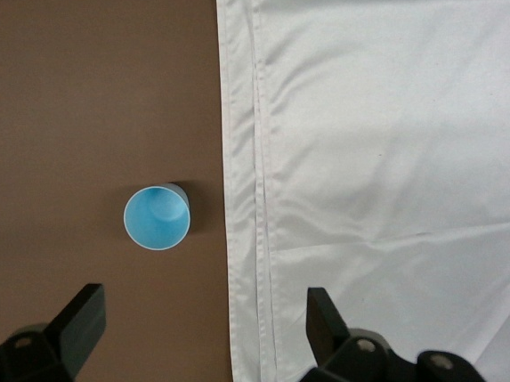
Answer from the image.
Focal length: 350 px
**Question:** Relative to my gripper, is the blue cup on the left or the right?
**Answer:** To line up with the blue cup, the gripper must shift left.

**Question:** Say whether the cloth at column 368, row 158 is less than 30 inches from the pincer tips. Return a boolean.
**Answer:** true

**Question:** How far is it, along the gripper's heading, from the fingertips to the blue cup, in inches?
**Answer:** The forward offset of the blue cup from the gripper's fingertips along the gripper's pointing direction is 12.3 inches.

